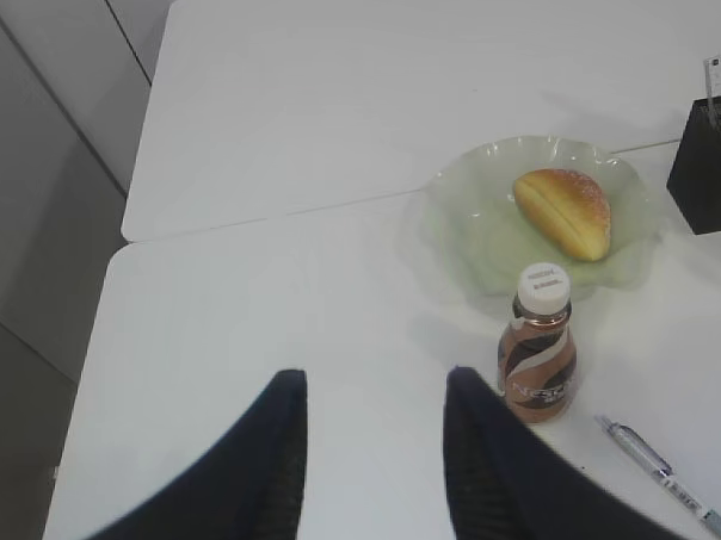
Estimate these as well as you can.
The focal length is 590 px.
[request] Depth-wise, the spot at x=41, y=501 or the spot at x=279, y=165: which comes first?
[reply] spot at x=279, y=165
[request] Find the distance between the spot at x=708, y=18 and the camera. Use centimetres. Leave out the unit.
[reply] 76.8
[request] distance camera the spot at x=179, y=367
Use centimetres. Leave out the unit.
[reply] 57.8
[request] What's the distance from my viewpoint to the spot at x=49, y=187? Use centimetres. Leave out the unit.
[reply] 120.7
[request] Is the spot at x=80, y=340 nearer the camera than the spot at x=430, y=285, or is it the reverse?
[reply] spot at x=430, y=285
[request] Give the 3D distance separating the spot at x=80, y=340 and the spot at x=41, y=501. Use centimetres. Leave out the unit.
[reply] 34.1
